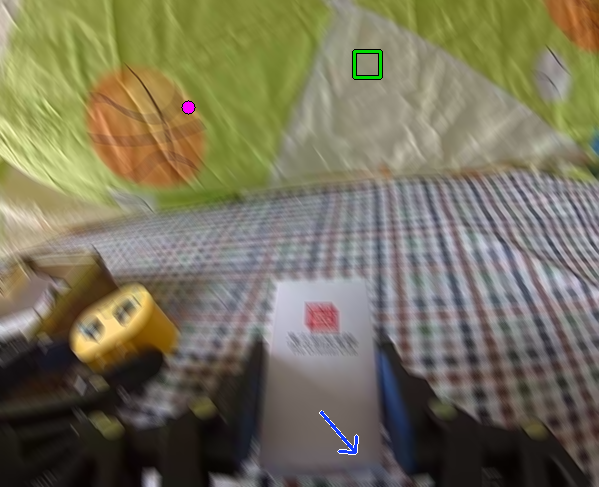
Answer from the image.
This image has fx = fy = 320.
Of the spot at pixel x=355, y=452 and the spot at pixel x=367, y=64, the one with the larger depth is the spot at pixel x=367, y=64.
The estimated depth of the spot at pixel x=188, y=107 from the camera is 0.306 metres.
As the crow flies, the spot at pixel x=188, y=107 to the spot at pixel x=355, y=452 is 0.337 metres.
